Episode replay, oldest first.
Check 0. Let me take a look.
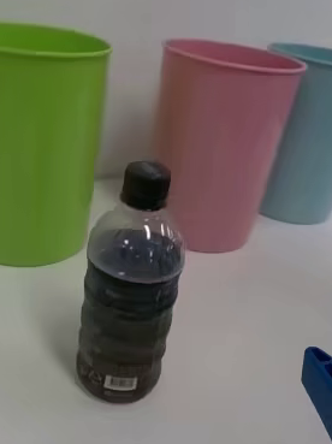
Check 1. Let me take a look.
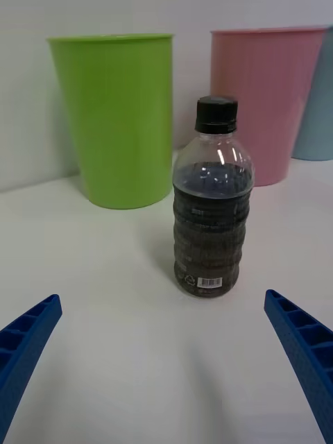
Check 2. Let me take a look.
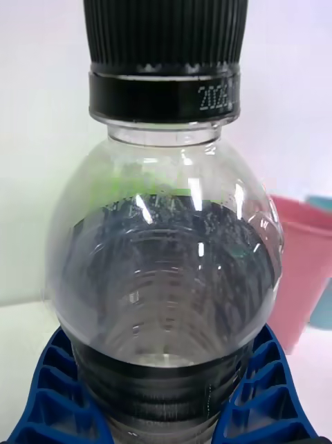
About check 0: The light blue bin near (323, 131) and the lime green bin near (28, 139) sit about 15.2 inches from each other.
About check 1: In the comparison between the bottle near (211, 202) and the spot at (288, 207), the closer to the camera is the bottle near (211, 202).
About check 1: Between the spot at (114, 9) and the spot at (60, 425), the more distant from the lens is the spot at (114, 9).
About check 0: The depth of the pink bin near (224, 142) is 20.2 inches.
